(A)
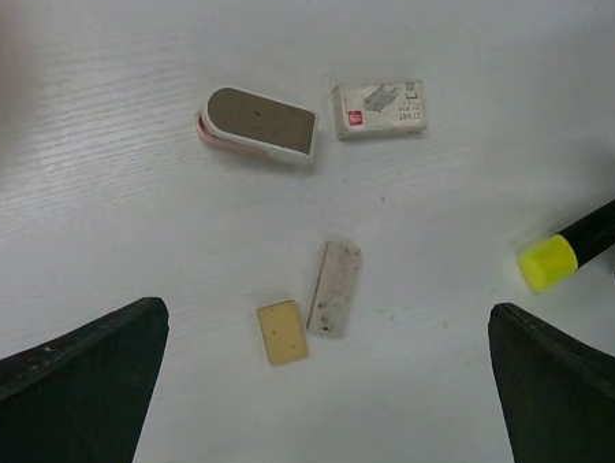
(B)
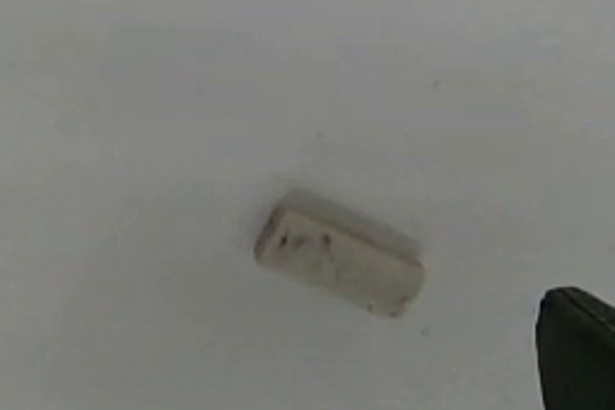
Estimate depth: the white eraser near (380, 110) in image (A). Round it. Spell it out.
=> thirty-two centimetres
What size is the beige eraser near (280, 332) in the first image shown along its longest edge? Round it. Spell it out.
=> three centimetres
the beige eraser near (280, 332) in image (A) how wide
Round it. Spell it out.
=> two centimetres
